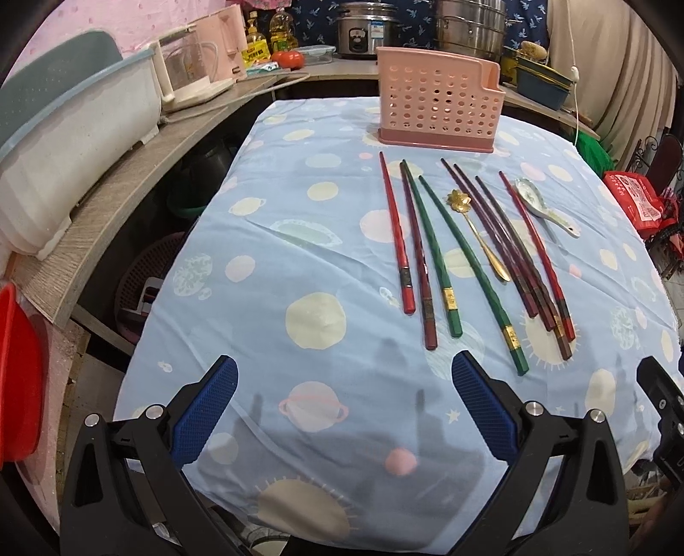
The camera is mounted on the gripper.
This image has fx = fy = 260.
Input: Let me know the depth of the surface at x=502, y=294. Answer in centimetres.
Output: 19.1 cm
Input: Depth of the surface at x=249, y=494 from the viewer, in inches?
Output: 4.6 in
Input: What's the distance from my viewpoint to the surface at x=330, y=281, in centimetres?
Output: 21.1 cm
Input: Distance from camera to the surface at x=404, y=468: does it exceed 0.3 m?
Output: no
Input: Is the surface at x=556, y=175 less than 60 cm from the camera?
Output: yes
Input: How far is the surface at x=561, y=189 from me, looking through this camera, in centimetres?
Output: 27.7 cm
